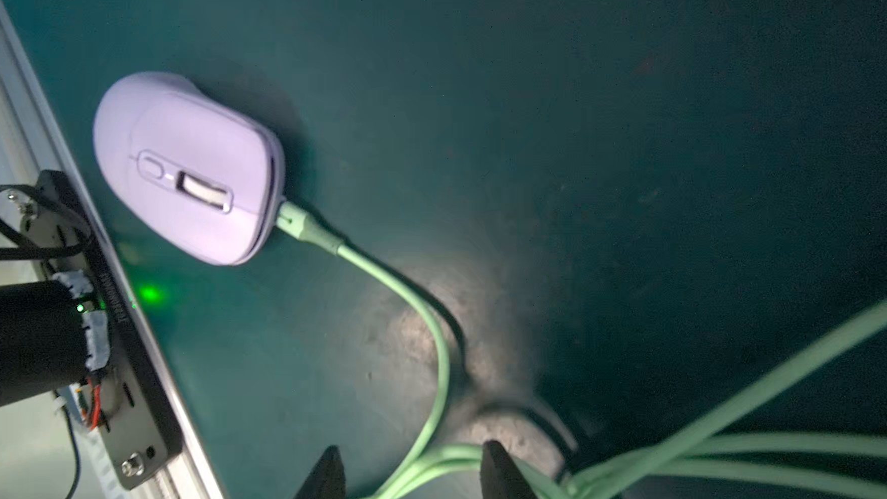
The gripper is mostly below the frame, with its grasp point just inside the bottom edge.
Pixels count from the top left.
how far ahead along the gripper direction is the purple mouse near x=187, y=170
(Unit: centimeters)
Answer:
6.6 cm
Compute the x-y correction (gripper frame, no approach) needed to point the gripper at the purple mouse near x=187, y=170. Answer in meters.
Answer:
0.082 m left; 0.065 m up
